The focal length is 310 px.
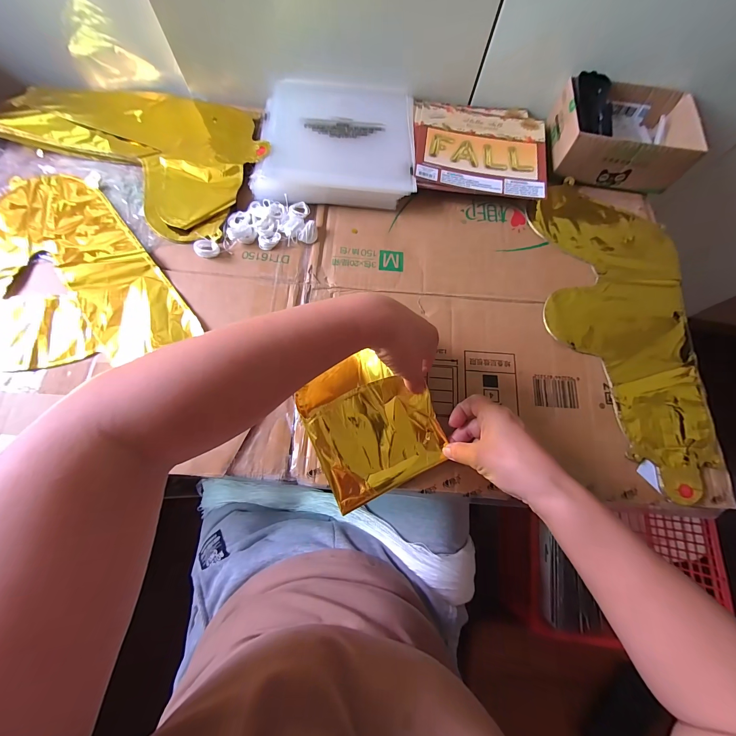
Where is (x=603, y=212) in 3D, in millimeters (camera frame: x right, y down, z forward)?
(365, -242, 482)

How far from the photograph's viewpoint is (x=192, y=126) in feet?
1.75

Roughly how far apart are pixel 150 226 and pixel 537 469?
55.6cm

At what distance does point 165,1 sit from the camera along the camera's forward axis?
16.93 inches

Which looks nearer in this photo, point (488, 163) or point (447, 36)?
point (488, 163)

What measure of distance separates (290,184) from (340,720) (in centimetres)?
52.7

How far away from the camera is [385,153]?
18.16 inches

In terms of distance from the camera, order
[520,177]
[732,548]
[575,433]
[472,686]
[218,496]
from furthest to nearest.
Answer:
[732,548] → [472,686] → [218,496] → [520,177] → [575,433]

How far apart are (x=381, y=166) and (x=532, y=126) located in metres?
0.26

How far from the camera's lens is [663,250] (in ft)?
1.51

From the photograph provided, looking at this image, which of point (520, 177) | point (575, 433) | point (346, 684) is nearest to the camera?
point (346, 684)

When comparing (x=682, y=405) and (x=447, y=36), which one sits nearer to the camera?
(x=682, y=405)

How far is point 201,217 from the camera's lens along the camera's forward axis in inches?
17.31

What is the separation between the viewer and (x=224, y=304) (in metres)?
0.40

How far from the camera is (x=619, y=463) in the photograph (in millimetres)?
373

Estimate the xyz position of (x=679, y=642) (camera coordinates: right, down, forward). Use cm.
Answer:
(22.4, 19.8, 22.4)

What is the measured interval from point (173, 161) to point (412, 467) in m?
0.56

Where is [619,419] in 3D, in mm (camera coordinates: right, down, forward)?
(310, 64, 384)

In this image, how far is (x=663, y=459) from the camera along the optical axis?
1.220ft

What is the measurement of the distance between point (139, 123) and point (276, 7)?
11.28 inches

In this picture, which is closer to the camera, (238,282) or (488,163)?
(238,282)

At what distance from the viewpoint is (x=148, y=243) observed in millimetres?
426

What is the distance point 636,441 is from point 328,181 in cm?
52.6
